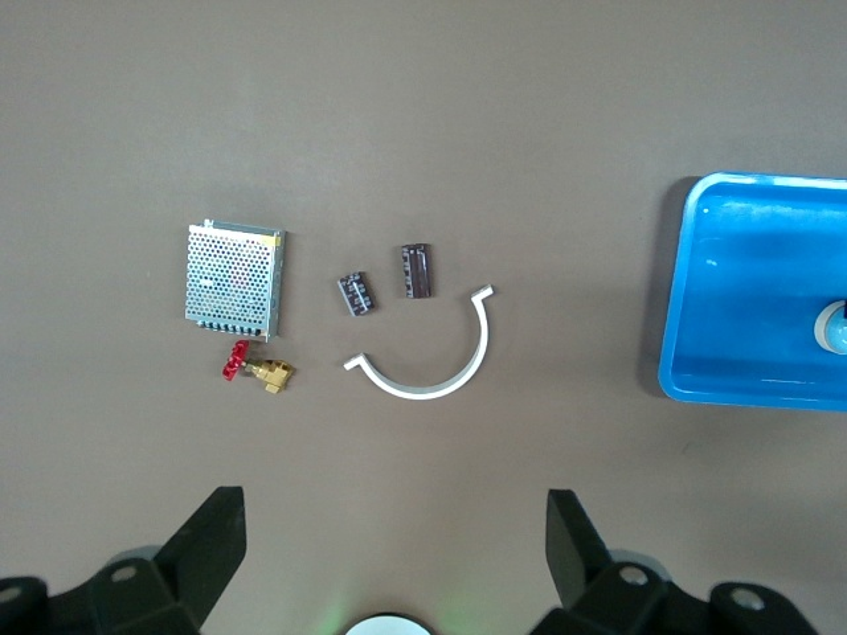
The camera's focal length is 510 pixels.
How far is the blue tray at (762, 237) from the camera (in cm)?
58.5
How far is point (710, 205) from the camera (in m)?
0.587
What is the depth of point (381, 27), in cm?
55.9
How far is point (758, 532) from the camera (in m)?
0.672
